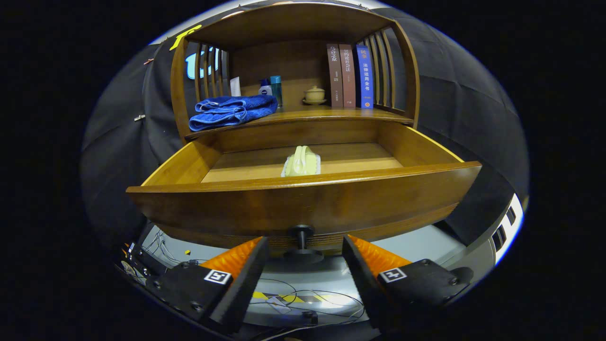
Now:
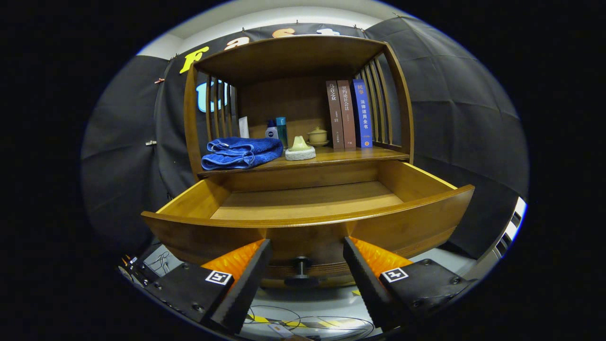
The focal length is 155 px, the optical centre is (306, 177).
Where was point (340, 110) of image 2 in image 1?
[341, 70]
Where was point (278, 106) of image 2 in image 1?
[273, 67]
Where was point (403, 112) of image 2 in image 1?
[408, 78]
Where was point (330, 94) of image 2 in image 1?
[331, 55]
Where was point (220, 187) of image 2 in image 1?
[209, 148]
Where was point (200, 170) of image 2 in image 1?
[188, 132]
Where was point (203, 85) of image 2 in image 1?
[193, 55]
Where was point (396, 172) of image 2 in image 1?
[398, 136]
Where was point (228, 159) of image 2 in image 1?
[217, 117]
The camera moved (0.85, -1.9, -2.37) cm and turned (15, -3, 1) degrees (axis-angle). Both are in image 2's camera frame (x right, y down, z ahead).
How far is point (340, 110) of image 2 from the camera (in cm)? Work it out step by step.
In image 1: (341, 70)
Lens distortion: too large to triangulate
Depth ≈ 44.3 cm
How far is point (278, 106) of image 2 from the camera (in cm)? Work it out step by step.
In image 1: (273, 67)
Lens distortion: too large to triangulate
Depth ≈ 58.6 cm
